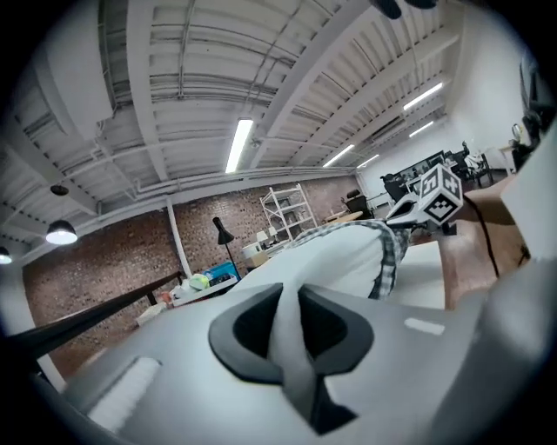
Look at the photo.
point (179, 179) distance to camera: 2.09m
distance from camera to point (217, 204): 2.89m
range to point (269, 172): 3.50m
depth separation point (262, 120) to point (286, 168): 1.57m
